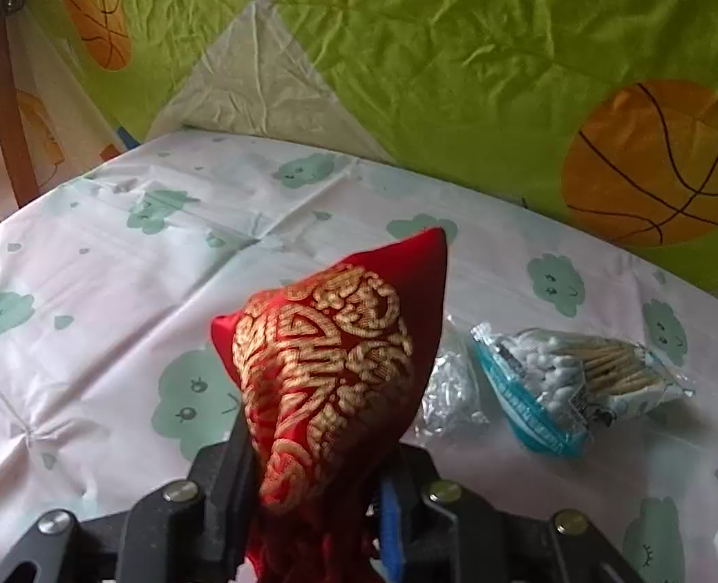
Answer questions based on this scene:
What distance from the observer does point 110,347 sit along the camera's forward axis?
17.6 cm

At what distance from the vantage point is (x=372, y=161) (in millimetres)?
352

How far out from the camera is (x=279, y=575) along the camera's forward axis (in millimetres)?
78

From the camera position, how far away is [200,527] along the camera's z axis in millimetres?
68

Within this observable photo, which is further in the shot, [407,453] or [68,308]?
[68,308]

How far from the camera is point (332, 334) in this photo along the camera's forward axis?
0.10 m

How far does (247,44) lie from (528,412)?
0.33m

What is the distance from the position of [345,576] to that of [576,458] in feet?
0.42

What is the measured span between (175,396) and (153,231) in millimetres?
138

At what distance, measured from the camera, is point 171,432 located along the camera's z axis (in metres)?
0.15

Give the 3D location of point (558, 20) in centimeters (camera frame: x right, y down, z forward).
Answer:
(12.8, -16.7, 20.1)

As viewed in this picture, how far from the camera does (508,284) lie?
0.26 meters

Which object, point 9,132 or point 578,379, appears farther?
point 9,132

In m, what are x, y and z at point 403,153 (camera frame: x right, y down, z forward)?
(0.037, -0.112, 0.329)

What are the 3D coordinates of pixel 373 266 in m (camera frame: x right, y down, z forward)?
(0.004, -0.007, 0.112)

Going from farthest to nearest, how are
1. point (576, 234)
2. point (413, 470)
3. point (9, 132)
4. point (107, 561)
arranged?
point (9, 132)
point (576, 234)
point (413, 470)
point (107, 561)

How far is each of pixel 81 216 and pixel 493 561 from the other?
321 mm

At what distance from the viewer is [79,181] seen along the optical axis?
0.993 feet

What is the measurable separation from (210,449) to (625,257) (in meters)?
0.33

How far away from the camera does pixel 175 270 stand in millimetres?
224

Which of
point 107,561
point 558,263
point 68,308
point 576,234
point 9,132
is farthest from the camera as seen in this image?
point 9,132

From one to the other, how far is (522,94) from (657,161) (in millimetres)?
107
